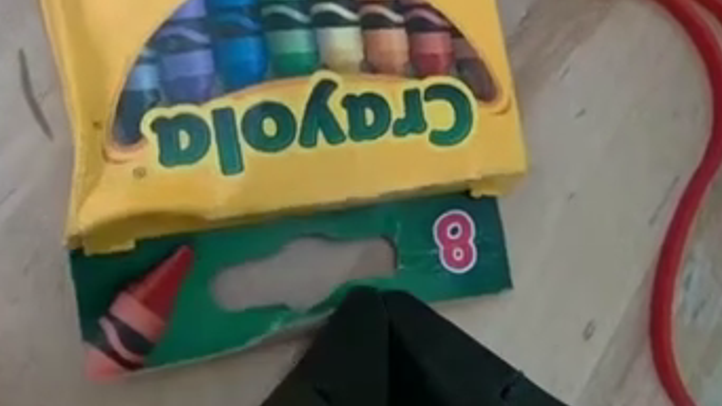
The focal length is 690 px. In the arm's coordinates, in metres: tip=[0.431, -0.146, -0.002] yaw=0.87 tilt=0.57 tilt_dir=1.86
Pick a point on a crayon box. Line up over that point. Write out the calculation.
Crayon box: pixel (269, 7)
Spot straight below the gripper: (381, 312)
Error right in the picture ≈ -0.022 m
Error up in the picture ≈ 0.044 m
Picture right, in the arm's axes = (cos(yaw), sin(yaw)) = (cos(0.87), sin(0.87)) = (0.645, 0.764)
Picture up, in the arm's axes = (-sin(yaw), cos(yaw)) = (-0.764, 0.645)
Move = error right × picture right + error up × picture up = -0.022 × (0.645, 0.764) + 0.044 × (-0.764, 0.645) = (-0.048, 0.012) m
Target = tip + move = (0.431, -0.146) + (-0.048, 0.012) = (0.383, -0.134) m
Distance to move = √((-0.048)² + 0.012²) = 0.049 m
Lined up already (within 0.02 m)? 0.049 ≥ 0.02, so no
